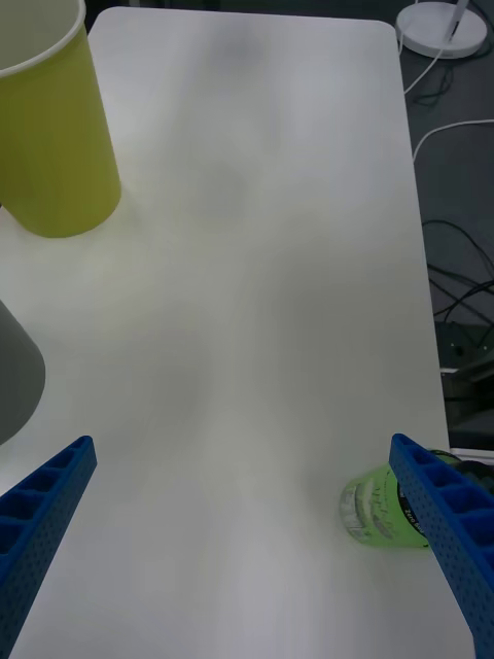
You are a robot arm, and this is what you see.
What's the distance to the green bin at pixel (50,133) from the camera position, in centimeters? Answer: Approx. 41.7 cm
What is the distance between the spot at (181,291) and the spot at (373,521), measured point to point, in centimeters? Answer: Approx. 33.9 cm
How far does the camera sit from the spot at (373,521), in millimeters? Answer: Approx. 298 mm
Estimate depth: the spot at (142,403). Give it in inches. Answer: Approx. 17.6 in
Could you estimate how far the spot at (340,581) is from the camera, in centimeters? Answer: Approx. 37.0 cm
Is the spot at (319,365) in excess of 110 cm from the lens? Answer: No
